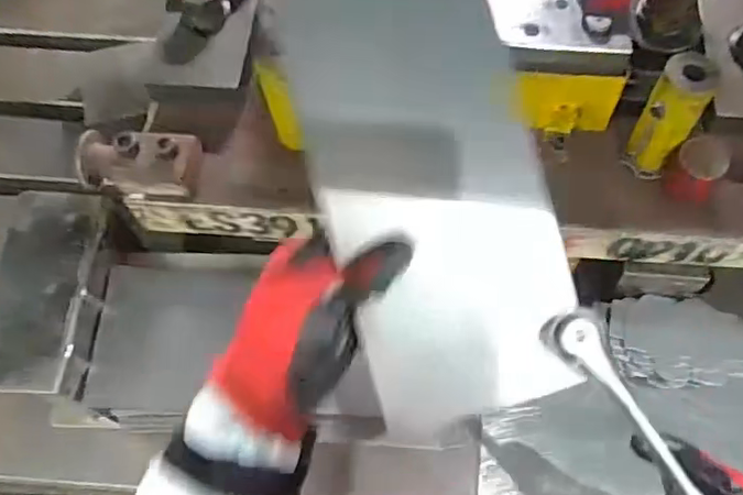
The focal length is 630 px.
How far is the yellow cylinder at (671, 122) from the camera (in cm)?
49.3
